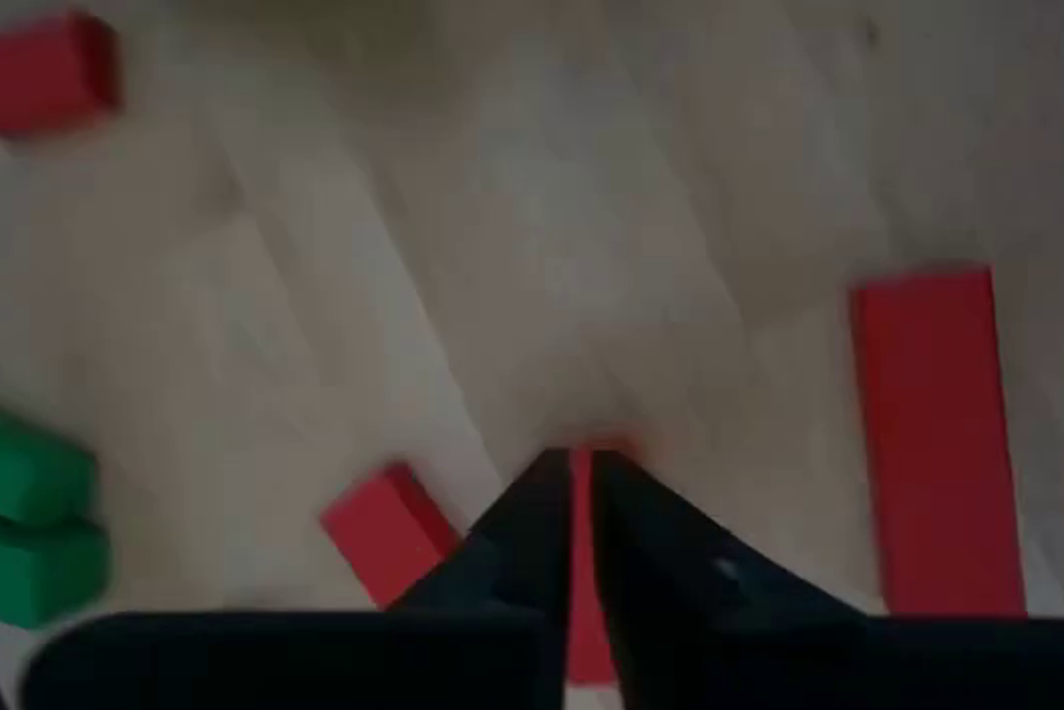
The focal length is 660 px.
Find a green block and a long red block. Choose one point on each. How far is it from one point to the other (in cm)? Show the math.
Green block: pixel (5, 463), depth ≈ 22.5 cm
Long red block: pixel (385, 523), depth ≈ 19.8 cm
Gap in the image plane ≈ 13.9 cm
Depth gap = 22.5 - 19.8 = 2.7 cm
Total distance = √(gap in the image plane² + depth gap²) = √(13.9² + 2.7²) = 14.2 cm
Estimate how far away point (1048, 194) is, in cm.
16.2
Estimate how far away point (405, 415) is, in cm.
21.1
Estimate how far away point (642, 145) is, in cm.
18.6
